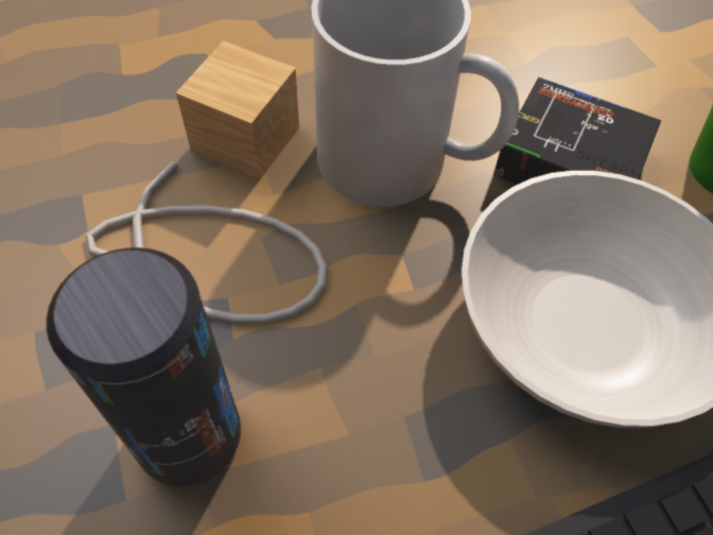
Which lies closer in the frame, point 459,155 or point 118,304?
point 118,304

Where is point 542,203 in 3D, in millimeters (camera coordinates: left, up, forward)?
(-107, 37, 411)

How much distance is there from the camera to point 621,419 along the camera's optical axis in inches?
12.83

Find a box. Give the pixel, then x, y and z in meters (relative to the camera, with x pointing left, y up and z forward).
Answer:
(574, 136), at (-0.133, 0.080, 0.438)

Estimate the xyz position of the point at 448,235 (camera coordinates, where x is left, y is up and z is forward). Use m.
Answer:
(-0.055, 0.019, 0.432)

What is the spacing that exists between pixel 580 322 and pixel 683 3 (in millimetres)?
310

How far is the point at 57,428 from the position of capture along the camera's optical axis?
363 millimetres

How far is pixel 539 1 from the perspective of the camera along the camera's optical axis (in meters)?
0.552

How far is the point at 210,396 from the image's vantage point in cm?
28.9

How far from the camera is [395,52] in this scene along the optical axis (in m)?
0.440

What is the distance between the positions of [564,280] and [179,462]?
0.233 m

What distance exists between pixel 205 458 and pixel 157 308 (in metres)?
0.104

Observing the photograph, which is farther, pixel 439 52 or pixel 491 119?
pixel 491 119

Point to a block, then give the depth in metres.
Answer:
[240,109], 0.414 metres

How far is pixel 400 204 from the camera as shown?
443 millimetres

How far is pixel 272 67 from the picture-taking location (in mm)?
433

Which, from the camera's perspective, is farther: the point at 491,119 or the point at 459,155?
the point at 491,119

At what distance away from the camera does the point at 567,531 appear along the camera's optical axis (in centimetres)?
32.7

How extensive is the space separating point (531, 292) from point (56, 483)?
0.267m

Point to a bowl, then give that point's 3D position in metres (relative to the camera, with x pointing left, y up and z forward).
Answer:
[610, 299], at (-0.144, -0.018, 0.405)
